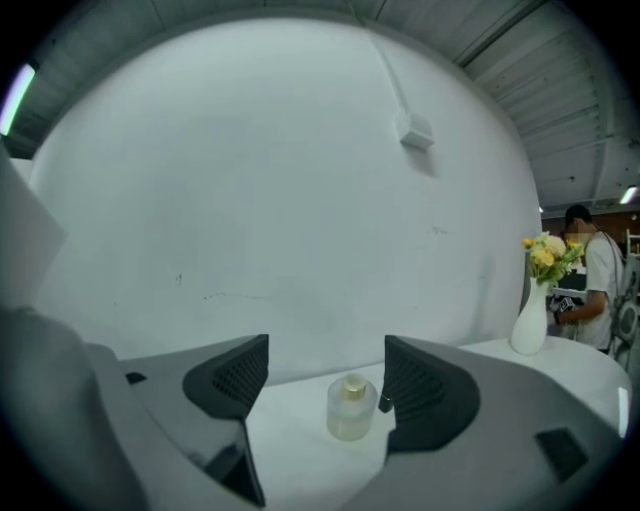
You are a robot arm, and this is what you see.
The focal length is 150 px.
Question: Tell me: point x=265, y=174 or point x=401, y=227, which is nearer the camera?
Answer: point x=265, y=174

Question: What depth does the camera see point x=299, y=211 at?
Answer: 10.8 inches

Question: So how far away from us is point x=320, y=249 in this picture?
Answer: 11.1 inches

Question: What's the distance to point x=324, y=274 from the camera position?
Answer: 11.2 inches

